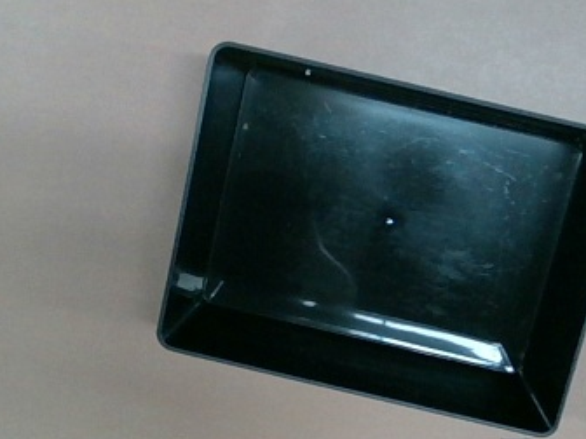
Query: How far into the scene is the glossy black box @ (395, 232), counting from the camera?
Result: 60.0 centimeters
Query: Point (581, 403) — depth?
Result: 60.4 centimeters
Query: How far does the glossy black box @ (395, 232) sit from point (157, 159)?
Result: 22.3 centimeters
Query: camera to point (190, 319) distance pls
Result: 58.6 centimeters
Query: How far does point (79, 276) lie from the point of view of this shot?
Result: 64.3 centimeters
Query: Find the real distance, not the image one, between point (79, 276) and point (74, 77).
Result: 18.2 centimeters
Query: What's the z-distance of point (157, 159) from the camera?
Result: 61.7 centimeters
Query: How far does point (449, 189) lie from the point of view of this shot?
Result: 58.7 centimeters
